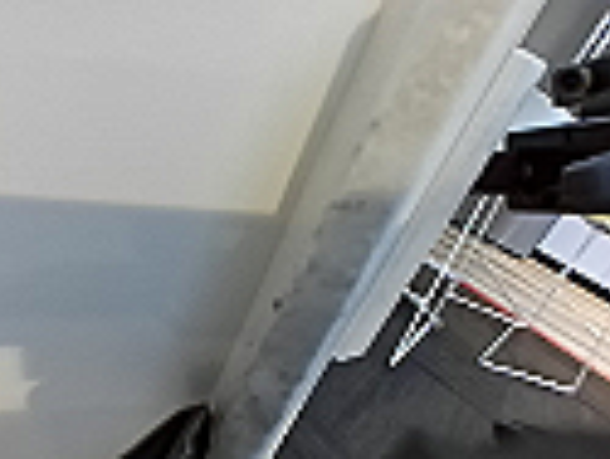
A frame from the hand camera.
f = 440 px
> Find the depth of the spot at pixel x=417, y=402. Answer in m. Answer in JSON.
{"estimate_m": 1.59}
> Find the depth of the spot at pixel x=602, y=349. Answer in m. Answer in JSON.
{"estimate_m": 2.53}
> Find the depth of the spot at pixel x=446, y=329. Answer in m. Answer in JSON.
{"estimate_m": 2.15}
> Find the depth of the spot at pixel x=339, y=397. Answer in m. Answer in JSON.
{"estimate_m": 1.45}
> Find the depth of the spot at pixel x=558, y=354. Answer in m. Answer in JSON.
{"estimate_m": 2.39}
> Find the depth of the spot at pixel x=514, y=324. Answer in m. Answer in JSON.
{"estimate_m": 2.47}
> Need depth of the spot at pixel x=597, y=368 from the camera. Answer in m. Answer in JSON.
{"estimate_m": 2.40}
